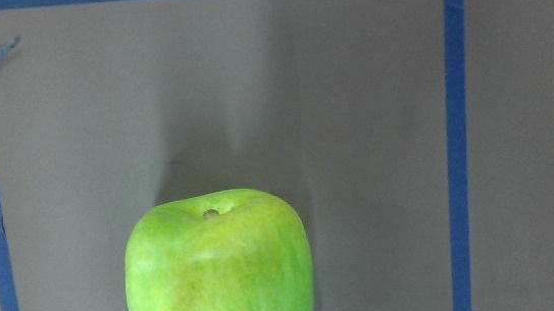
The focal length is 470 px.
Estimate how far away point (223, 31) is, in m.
0.226
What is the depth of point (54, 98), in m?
0.230
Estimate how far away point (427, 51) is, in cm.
22.8
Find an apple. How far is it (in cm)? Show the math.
Pixel: (201, 284)
Edge pixels: (127, 306), (313, 269)
Size in the image = sqrt((313 - 127)^2 + (306 - 269)^2) = 190 px
Actual size ≈ 8.1 cm
Distance from the camera = focal length * actual size / size in the image = 470 * 8.1 / 190 = 20.0 cm
